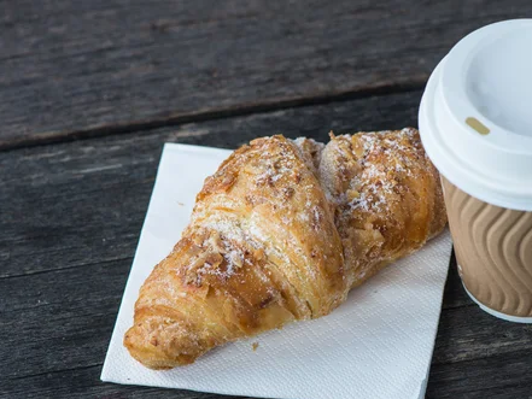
Please report the distance between the lens and the white paper napkin at (299, 351). Give it in inches. about 22.9 in
I want to know how far the croissant at (286, 240) is from the camera. Give it in inches. about 22.1 in
Is point (72, 335) or is point (193, 17) the farther one from the camera? point (193, 17)
What depth does the camera see point (390, 210) at, in inches? about 22.9 in
